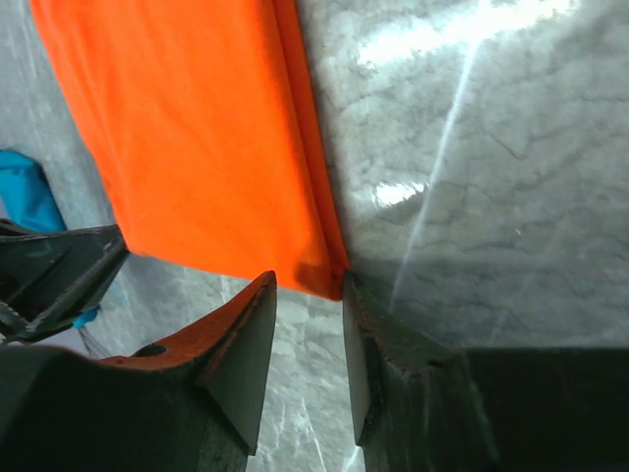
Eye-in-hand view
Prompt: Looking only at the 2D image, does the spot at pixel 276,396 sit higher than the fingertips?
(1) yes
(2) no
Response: 2

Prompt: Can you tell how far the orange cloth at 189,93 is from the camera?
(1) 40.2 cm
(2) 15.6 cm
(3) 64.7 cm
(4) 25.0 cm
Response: 2

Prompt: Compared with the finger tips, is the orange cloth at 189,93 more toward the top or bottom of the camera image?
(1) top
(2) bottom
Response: 1

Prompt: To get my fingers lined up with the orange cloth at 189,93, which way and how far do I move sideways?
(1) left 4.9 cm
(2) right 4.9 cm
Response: 1

